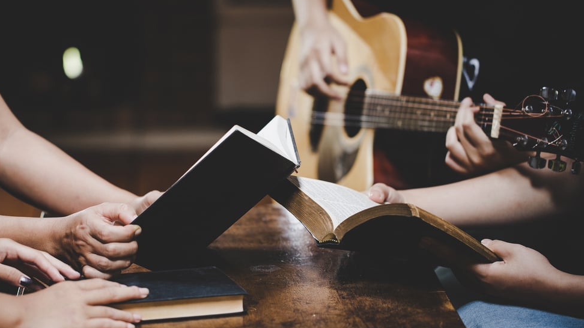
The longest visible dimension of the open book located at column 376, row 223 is 0.30 metres.
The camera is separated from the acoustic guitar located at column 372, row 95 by 1.72 metres.
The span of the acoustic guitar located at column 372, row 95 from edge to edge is 0.46 metres.
